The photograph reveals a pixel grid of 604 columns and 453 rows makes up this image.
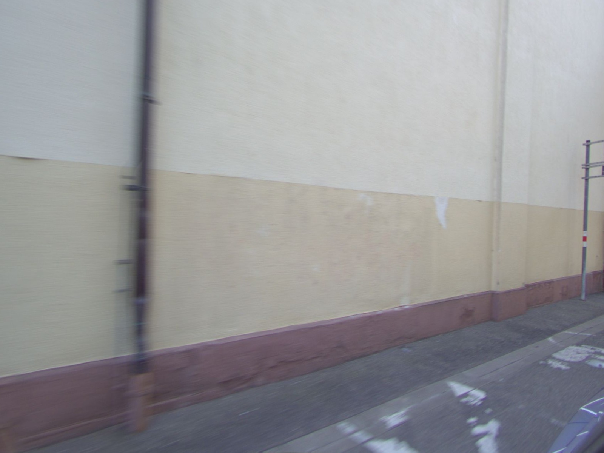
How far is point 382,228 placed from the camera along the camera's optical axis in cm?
425

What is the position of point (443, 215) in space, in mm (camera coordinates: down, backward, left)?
(-137, -4946, -1841)

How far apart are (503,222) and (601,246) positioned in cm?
473

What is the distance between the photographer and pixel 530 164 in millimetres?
6118

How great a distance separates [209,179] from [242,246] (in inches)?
24.3

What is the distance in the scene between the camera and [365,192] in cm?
408

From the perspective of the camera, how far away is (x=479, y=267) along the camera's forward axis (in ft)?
18.0

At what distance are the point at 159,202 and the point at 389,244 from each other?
2.60 meters

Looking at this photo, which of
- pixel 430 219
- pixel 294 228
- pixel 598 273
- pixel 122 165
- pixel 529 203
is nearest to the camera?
pixel 122 165

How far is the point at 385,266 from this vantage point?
4.28 m

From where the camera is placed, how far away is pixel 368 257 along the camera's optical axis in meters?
4.11

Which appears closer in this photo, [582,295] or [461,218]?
[461,218]

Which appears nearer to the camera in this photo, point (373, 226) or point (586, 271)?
point (373, 226)

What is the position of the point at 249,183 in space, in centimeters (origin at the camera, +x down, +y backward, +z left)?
(-36, -324, 46)

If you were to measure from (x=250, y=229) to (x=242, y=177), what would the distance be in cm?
44

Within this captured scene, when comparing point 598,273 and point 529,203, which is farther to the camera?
point 598,273

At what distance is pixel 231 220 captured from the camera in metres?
3.15

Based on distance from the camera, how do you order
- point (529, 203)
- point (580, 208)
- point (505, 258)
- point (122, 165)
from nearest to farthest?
1. point (122, 165)
2. point (505, 258)
3. point (529, 203)
4. point (580, 208)

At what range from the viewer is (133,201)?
2.62 m

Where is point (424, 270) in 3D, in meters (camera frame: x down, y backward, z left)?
(0.52, -4.69, -1.50)

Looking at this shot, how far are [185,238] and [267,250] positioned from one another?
755mm

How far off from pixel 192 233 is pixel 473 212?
4.10 metres

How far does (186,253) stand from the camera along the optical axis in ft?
9.50
